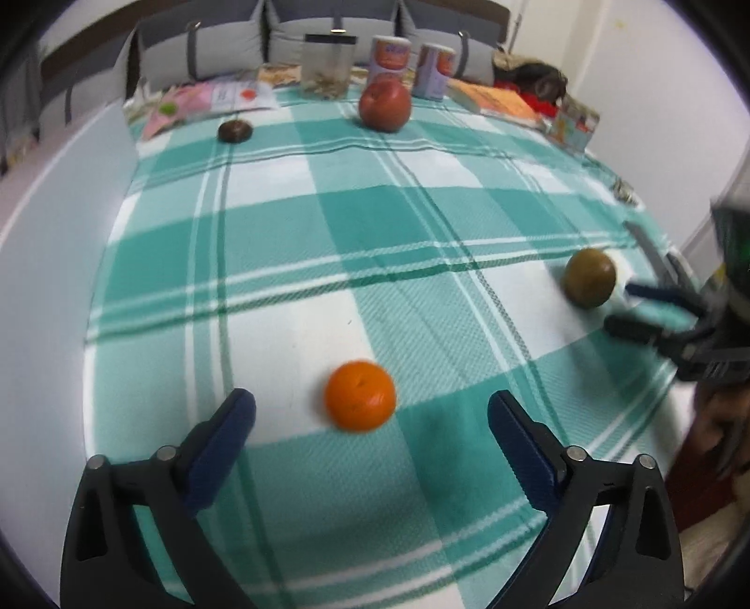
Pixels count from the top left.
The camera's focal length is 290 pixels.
1. What's the orange @ column 360, row 396's width? Roughly is fine.
32 mm
2. In this image, which is closer: the small dark fruit @ column 235, row 131 or the orange @ column 360, row 396?
The orange
3. For this image, determine the depth of the red apple @ column 385, row 105. Roughly is fine.
270 mm
